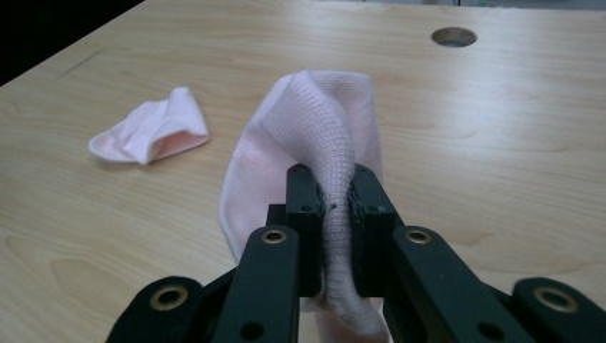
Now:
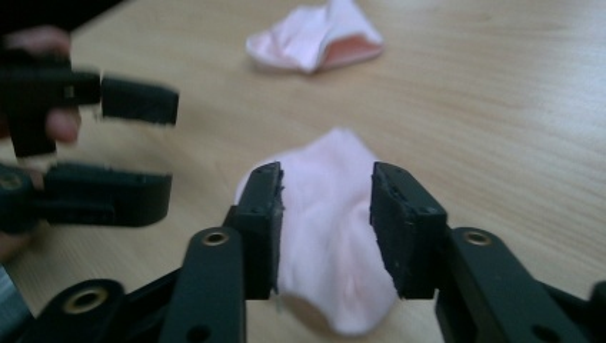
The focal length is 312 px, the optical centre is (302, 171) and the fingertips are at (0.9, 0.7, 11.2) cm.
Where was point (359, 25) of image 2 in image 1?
[189, 118]
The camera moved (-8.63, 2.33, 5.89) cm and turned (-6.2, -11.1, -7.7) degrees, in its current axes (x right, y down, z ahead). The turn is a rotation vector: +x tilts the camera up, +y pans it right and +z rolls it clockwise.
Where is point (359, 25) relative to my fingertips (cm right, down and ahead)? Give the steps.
In image 1: (189, 118)
Lens distortion: small
Without the rotation = (189, 118) rotated by (6.2, 11.1, 7.7) degrees = (262, 75)
Shift in x = 262 - 359 = -97 px
Pixels from centre = 262 - 302 = -40 px
Depth = (focal length · move right - pixels from centre · move ahead) / shift = (312 · (-8.63) - (-40) · 5.89) / (-97) = (-2692.56 - (-235.6)) / (-97) = -2456.96 / (-97) = 25.3 cm
Right of the camera = (x - centre x) · depth / focal length = (359 - 302) · 25.3 / 312 = 4.6 cm
Down from the camera = (y - centre y) · depth / focal length = (25 - 171) · 25.3 / 312 = -11.8 cm
From the fingertips = (right, down, depth) - fingertips = (4.6, -11.8, 25.3) - (0.9, 0.7, 11.2) = (3.7, -12.5, 14.1) cm
Would the fingertips close on that exact spot? no
